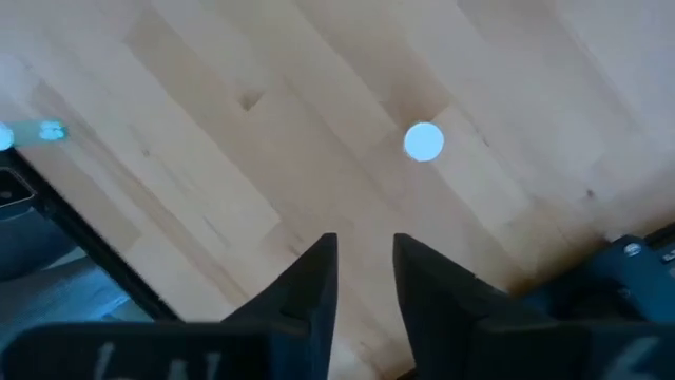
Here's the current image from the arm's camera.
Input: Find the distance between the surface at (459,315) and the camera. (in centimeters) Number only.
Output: 6.8
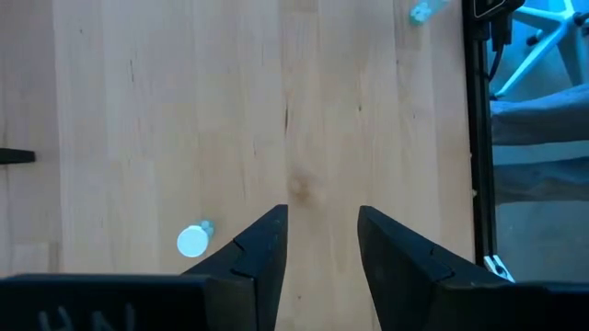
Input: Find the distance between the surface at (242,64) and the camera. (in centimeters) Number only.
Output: 33.3
